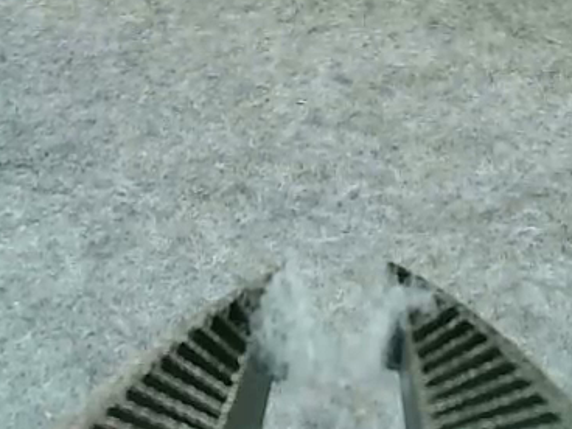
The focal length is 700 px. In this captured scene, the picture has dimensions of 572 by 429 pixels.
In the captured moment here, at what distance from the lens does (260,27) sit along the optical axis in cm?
27.0

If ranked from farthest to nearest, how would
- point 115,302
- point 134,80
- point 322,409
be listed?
point 134,80 > point 115,302 > point 322,409

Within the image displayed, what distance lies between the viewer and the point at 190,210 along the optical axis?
227mm

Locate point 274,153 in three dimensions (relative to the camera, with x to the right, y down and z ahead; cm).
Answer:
(-0.4, -2.1, 23.7)

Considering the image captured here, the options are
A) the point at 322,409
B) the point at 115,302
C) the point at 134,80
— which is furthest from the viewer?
the point at 134,80

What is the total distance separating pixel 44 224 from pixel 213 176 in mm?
55

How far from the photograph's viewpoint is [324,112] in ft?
0.804

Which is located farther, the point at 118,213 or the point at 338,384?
the point at 118,213

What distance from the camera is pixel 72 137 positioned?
24.6cm

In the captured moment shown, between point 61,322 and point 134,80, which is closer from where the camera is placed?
point 61,322

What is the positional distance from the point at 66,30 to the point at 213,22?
5.7cm

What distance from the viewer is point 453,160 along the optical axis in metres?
0.231

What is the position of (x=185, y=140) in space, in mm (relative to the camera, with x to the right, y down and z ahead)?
(-34, -25, 242)

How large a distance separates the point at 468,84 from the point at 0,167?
0.538 feet

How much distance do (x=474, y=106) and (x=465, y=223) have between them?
48 mm

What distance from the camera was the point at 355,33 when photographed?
265 millimetres

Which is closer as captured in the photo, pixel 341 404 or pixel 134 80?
pixel 341 404

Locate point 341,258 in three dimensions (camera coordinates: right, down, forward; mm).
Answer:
(17, 13, 215)

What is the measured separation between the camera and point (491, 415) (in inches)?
3.56

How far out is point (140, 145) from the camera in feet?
0.794

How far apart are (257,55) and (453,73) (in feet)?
0.240

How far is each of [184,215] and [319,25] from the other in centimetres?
9.6

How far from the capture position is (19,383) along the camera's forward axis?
0.201m
